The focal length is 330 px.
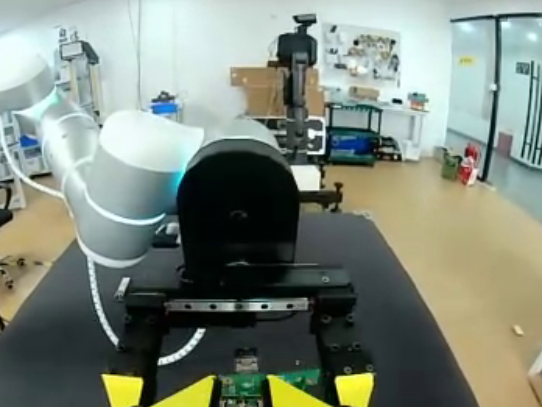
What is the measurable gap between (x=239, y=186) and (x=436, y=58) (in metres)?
4.79

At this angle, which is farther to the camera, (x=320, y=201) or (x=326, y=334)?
(x=320, y=201)

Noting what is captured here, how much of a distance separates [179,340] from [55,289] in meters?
0.29

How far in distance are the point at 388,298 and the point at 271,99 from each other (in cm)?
316.2

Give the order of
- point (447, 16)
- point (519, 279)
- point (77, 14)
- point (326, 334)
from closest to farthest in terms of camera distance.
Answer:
point (326, 334) < point (519, 279) < point (77, 14) < point (447, 16)

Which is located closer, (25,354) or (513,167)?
(25,354)

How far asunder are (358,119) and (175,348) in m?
4.02

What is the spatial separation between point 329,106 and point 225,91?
122.8 centimetres

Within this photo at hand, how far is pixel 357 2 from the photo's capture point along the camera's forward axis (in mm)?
3493

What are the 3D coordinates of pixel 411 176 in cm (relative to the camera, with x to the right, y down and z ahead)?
(158.2, -34.4, 348.4)

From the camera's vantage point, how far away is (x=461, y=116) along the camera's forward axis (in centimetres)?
391.4

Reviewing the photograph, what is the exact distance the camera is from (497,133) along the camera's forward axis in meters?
3.40

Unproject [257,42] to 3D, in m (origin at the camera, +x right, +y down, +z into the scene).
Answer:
(-0.132, -1.926, 3.588)

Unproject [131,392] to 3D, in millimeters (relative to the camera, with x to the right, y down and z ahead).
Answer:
(-48, 63, 92)

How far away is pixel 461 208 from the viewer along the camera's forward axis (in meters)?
2.75

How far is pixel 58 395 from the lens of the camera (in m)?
0.28

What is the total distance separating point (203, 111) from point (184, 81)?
43.6cm

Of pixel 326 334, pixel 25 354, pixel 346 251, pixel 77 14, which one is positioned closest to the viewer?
pixel 326 334

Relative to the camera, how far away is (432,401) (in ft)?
0.96

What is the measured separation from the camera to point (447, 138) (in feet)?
14.04

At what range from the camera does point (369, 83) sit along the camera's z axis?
153.61 inches

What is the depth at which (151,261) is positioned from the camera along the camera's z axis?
0.57 metres

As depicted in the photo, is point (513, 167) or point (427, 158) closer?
point (513, 167)
